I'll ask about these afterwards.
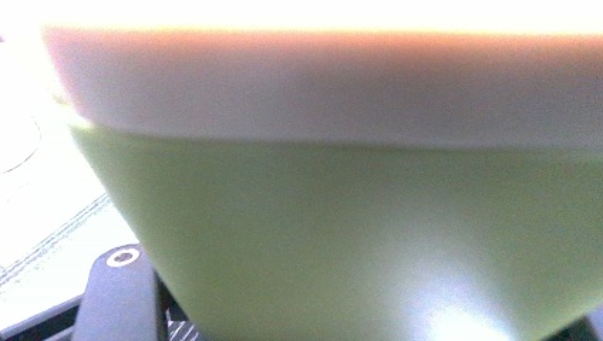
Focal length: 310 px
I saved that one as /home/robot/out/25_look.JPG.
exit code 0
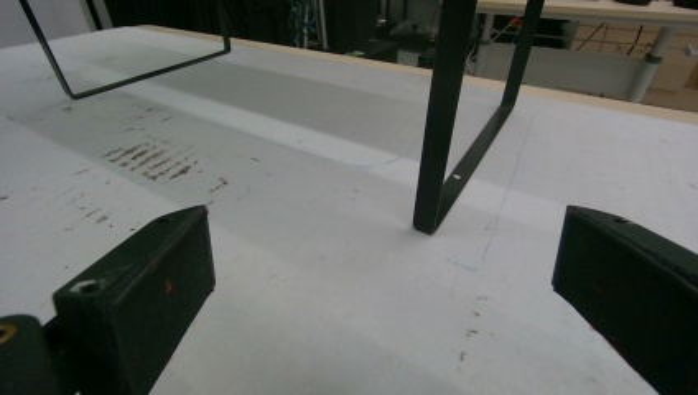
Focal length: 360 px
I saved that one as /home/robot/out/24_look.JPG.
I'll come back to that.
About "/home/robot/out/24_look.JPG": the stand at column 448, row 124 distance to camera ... 148 millimetres.
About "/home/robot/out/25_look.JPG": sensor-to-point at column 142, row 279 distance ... 77 millimetres.
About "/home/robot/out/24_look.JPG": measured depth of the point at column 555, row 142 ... 267 millimetres.
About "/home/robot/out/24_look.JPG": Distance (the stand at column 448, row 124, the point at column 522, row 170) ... 116 millimetres.
